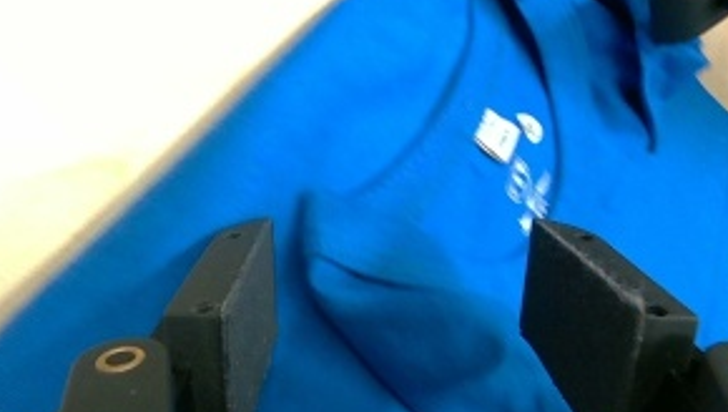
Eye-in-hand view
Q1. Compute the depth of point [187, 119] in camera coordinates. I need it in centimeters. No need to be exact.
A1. 13 cm.

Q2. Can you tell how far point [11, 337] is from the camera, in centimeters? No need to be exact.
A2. 9 cm.

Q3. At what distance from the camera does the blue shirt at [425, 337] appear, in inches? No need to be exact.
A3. 5 in.

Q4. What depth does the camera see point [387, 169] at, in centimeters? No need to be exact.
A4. 14 cm.

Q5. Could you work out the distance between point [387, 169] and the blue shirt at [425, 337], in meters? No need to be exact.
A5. 0.04 m.

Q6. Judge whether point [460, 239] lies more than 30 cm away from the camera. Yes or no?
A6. No.

